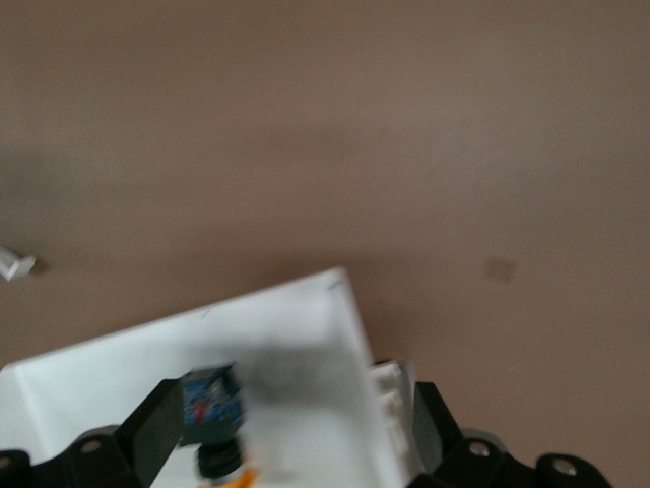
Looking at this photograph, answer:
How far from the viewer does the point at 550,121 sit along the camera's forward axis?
40.9 cm

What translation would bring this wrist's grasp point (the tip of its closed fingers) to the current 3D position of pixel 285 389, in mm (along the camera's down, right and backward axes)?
(44, -19, -119)

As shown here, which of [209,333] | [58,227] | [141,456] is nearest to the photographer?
[141,456]

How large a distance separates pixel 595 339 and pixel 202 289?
0.456 meters

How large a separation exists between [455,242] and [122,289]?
1.349ft

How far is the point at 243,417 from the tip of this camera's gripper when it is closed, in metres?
0.140

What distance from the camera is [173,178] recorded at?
46.9 cm

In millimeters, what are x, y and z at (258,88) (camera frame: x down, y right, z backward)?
(-177, -78, -443)

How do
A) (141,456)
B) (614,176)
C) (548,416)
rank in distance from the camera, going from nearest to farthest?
(141,456) < (614,176) < (548,416)

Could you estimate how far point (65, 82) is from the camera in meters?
0.473

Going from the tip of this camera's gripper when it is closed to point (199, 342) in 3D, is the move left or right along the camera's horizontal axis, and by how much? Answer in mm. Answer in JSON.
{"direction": "left", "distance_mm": 83}

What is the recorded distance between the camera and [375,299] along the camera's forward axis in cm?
45.6

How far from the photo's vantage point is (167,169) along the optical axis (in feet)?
1.538

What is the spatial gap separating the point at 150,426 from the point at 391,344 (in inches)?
14.45

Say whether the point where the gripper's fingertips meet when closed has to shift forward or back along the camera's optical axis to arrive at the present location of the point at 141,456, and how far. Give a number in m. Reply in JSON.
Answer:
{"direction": "back", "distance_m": 0.046}

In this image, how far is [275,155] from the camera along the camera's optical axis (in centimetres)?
45.0

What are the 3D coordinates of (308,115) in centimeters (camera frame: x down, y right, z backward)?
(-14.6, -2.2, -44.0)

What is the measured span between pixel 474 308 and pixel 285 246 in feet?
0.745

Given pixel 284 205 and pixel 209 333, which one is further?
pixel 284 205

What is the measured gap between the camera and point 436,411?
0.123m

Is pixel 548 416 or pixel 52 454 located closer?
pixel 52 454

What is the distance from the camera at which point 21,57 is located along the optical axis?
477 millimetres

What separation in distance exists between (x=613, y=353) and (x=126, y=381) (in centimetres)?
49.1

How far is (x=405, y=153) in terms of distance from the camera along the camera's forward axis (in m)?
0.432

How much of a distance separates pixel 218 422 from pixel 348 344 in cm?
9.9

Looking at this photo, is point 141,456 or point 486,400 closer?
point 141,456

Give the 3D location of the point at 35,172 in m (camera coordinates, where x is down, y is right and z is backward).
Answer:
(-0.093, -0.371, -0.493)
